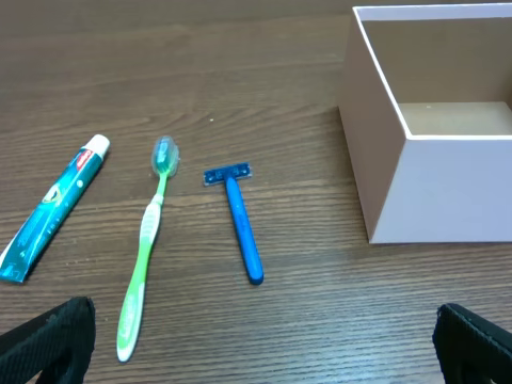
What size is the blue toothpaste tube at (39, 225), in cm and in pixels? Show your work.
Actual span: about 14.6 cm
Opposite edges: (4, 279), (101, 135)
Apparent span = sqrt((101 - 4)^2 + (279 - 135)^2) = 174 px
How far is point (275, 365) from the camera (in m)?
0.205
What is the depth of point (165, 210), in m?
0.288
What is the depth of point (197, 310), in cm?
22.9
